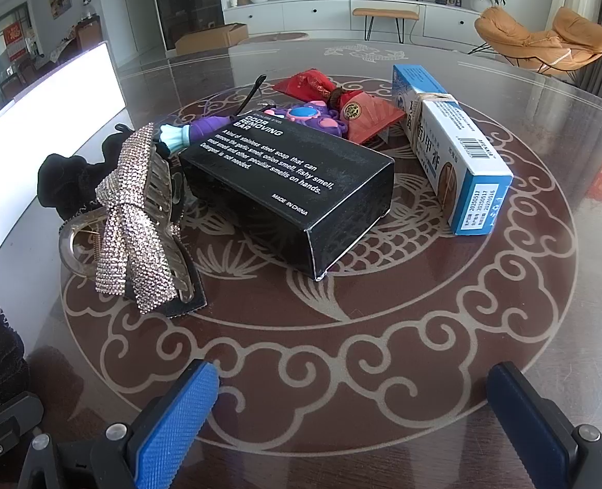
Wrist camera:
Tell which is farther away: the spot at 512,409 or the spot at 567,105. The spot at 567,105
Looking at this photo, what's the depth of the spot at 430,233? About 150 millimetres
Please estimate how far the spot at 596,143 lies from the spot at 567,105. About 102 millimetres
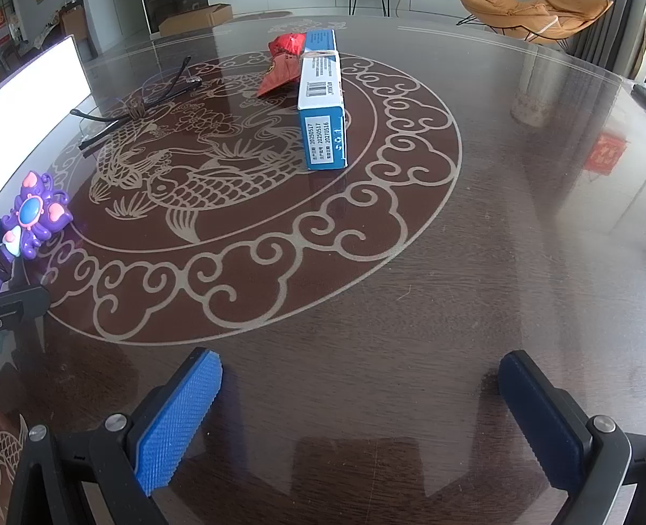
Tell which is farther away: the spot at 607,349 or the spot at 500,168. The spot at 500,168
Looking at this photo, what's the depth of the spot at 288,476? About 93 millimetres
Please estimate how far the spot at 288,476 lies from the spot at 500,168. About 192 millimetres
